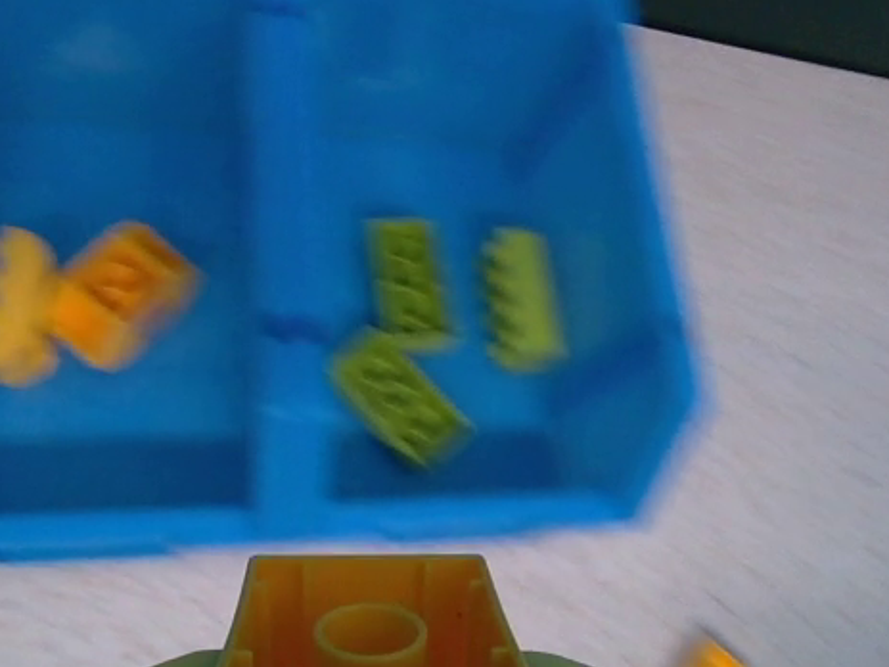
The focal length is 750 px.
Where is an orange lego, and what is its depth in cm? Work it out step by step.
Pixel: (127, 282)
Endpoints: (67, 344), (168, 243)
Apparent size = √((168 - 67)² + (344 - 243)²) = 143 px
Physical size ≈ 6.2 cm
Depth = focal length × physical size / apparent size = 750 × 6.2 / 143 = 32.5 cm
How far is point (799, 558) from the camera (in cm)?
38.9
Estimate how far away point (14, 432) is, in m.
0.33
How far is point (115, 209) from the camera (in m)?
0.37
